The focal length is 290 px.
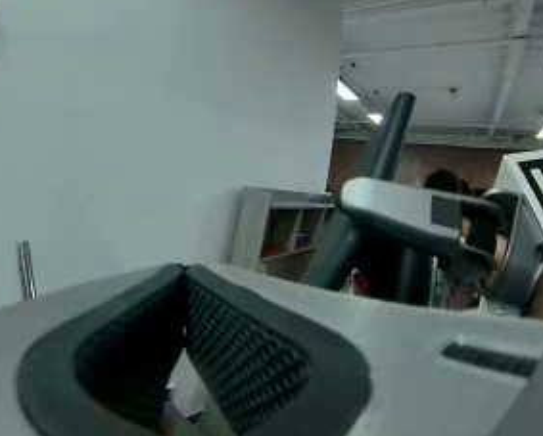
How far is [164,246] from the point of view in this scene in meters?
1.022

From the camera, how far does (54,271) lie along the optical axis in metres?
0.700

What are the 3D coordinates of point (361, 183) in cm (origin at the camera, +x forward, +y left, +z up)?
(18.8, -5.7, 2.0)

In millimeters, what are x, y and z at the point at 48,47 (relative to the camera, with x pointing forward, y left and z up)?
(497, 553, 412)

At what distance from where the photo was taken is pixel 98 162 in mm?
725

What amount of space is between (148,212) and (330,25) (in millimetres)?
1808

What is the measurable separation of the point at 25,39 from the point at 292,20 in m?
1.376

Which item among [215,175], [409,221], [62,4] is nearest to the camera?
[409,221]

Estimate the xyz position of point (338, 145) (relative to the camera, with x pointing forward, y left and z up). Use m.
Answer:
(5.822, -1.377, 1.398)

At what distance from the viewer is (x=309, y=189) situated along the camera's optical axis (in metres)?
1.906

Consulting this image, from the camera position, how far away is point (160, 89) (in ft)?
2.708

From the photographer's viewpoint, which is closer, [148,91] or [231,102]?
[148,91]

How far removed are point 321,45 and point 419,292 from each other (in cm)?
189.5

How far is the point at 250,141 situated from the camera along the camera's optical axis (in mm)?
1286

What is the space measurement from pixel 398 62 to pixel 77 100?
385.8 centimetres

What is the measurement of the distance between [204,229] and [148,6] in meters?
0.869

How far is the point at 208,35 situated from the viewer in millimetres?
930

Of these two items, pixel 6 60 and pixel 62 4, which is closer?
pixel 6 60

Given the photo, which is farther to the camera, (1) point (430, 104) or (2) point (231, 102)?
(1) point (430, 104)

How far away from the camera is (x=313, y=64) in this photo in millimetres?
1654

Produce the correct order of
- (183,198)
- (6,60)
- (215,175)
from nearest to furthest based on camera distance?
(6,60), (183,198), (215,175)

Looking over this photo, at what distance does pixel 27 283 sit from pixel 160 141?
586 mm

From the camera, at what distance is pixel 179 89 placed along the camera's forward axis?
2.922 ft
